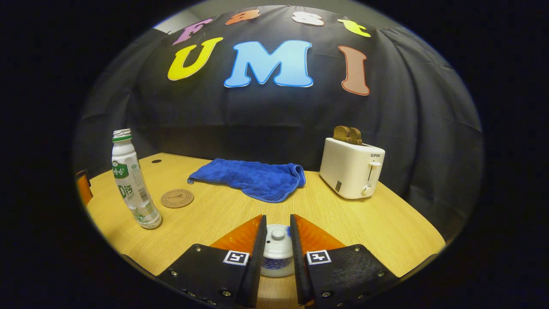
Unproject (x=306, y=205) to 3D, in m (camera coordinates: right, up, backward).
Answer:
(0.076, -0.125, -0.294)

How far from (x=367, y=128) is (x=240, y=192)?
23.70 inches

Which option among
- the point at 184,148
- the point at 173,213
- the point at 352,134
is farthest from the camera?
the point at 184,148

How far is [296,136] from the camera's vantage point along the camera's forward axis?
1.681ft

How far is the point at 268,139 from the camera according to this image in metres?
0.52

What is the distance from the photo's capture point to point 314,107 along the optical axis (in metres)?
0.48

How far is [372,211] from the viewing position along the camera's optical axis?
0.803 ft

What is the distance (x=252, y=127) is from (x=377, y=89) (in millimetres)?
649

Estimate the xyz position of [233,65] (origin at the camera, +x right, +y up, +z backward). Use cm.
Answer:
(-16.1, 42.2, -41.0)

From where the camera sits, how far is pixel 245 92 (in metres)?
0.45

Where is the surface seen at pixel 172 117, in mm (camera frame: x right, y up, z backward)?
(-480, 217, -488)

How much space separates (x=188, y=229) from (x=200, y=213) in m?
0.06

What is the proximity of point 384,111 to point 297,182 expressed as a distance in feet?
1.91

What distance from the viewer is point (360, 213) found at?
0.25 metres

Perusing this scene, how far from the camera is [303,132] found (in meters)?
0.51

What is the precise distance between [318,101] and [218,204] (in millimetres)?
512

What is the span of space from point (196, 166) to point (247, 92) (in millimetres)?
383

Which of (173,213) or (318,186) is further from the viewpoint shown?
(318,186)

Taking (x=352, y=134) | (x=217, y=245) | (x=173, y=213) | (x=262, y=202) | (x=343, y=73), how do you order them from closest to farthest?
(x=217, y=245)
(x=173, y=213)
(x=262, y=202)
(x=352, y=134)
(x=343, y=73)

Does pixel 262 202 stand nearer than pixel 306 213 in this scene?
No

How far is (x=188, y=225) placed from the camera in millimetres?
183

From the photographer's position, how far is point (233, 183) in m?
0.37
